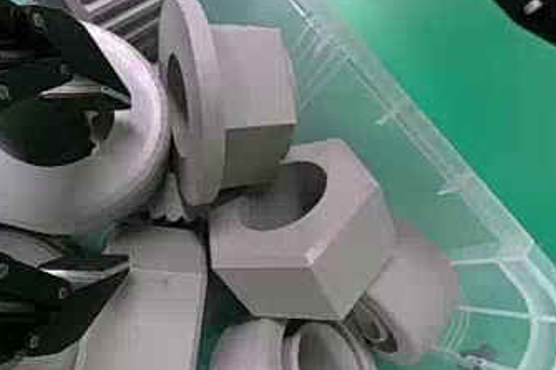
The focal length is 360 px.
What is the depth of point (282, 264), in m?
0.150
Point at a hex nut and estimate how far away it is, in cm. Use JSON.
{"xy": [344, 267], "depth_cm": 15.8}
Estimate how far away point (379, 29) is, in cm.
37.7
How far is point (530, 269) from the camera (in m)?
0.177
